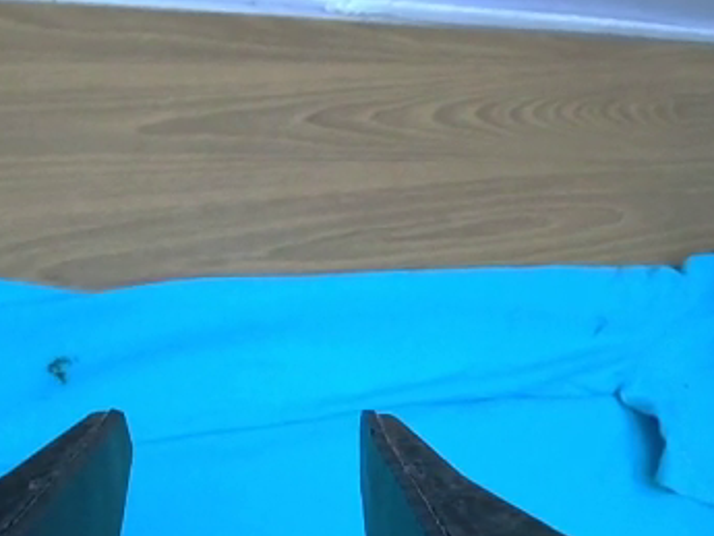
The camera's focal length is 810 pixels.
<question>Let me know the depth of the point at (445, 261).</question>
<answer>~46.9 cm</answer>
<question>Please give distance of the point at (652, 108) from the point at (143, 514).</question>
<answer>~48.8 cm</answer>
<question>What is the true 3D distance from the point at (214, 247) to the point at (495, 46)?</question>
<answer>~27.0 cm</answer>
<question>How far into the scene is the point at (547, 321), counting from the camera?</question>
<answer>~48.4 cm</answer>
